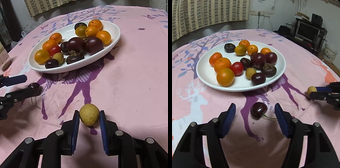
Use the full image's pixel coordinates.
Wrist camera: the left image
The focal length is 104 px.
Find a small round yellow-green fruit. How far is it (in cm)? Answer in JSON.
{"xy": [89, 114], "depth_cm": 11.4}
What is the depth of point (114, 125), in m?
0.090
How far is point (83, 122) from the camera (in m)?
0.118
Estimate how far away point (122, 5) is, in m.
0.773
